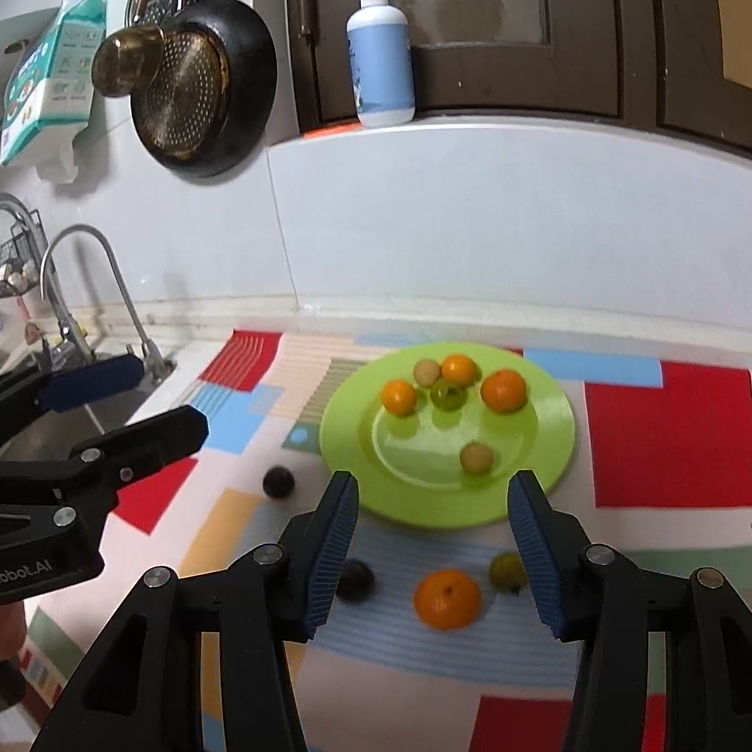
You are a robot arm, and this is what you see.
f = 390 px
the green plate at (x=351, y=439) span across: 21.6 cm
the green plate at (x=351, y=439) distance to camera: 32.3 cm
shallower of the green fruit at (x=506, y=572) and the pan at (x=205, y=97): the green fruit
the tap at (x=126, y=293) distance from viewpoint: 38.4 cm
